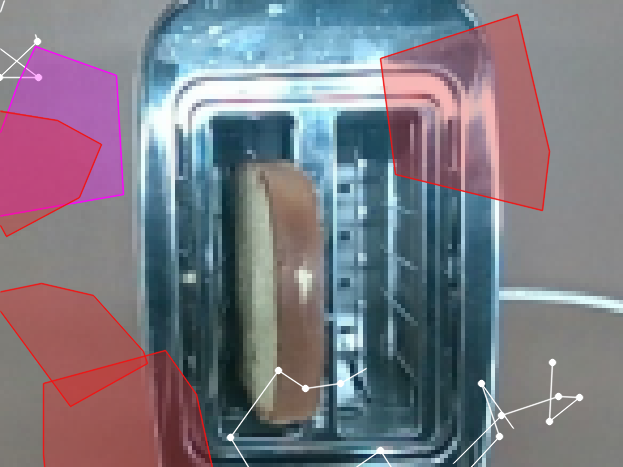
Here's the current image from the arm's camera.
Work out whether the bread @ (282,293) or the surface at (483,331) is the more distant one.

the surface at (483,331)

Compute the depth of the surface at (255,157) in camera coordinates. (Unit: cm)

38 cm

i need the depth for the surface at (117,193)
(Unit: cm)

54 cm

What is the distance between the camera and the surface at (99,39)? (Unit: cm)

54 cm

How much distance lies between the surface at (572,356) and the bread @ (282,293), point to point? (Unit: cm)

31 cm

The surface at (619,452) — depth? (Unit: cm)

57 cm

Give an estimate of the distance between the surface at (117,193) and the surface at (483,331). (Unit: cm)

27 cm

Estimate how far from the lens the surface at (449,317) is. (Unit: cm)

38 cm

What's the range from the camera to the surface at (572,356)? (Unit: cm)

57 cm

